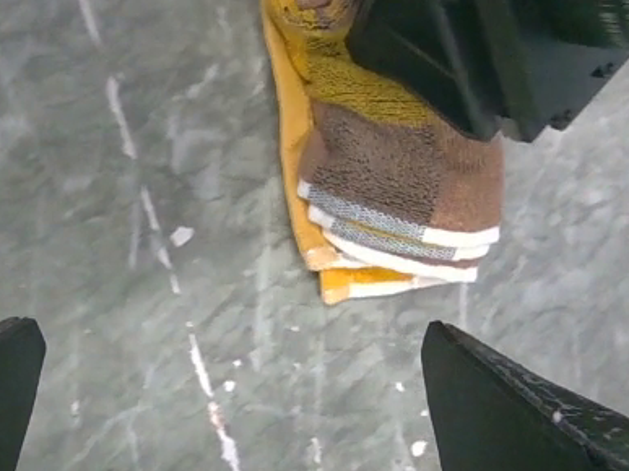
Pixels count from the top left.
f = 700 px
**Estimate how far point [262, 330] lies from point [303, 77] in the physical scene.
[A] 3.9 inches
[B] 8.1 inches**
[A]

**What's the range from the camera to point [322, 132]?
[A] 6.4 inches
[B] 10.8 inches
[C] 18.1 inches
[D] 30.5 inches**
[B]

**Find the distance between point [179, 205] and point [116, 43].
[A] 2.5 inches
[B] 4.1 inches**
[A]

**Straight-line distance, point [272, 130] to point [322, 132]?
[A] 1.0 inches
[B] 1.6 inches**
[A]

